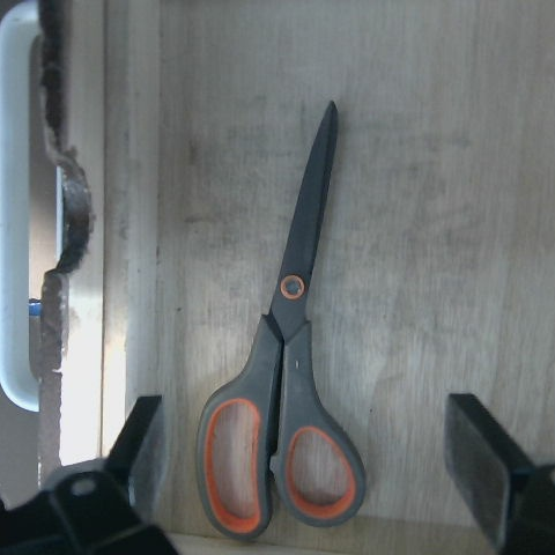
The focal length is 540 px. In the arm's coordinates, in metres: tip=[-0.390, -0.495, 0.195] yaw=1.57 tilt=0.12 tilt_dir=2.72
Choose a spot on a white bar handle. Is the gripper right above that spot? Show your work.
White bar handle: pixel (17, 34)
Going straight down, the gripper lands at: (289, 348)
Offset right in the image ~ -0.105 m
Offset up in the image ~ 0.129 m
Image right, in the arm's axes = (cos(yaw), sin(yaw)) = (cos(1.57), sin(1.57)) = (0.001, 1.000)
Image up, in the arm's axes = (-sin(yaw), cos(yaw)) = (-1.000, 0.001)
Move = offset right * image right + offset up * image up = -0.105 * (0.001, 1.000) + 0.129 * (-1.000, 0.001) = (-0.129, -0.105) m
Goal = tip + move = (-0.390, -0.495) + (-0.129, -0.105) = (-0.519, -0.600) m
Length of the move = sqrt((-0.129)**2 + (-0.105)**2) = 0.166 m
Lined up (within 0.02 m)? 0.166 >= 0.02, so no
